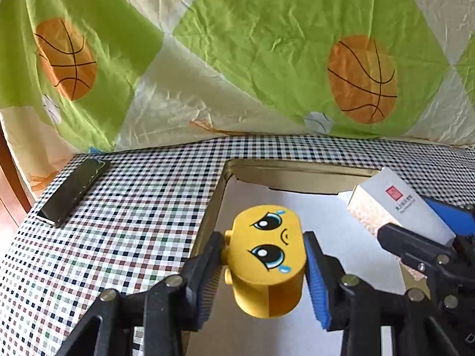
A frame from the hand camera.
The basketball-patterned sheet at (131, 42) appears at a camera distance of 25.6 centimetres.
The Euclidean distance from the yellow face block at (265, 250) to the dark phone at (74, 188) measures 34.5 centimetres.
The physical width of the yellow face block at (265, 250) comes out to 3.7 centimetres.
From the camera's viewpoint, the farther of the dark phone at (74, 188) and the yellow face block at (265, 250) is the dark phone.
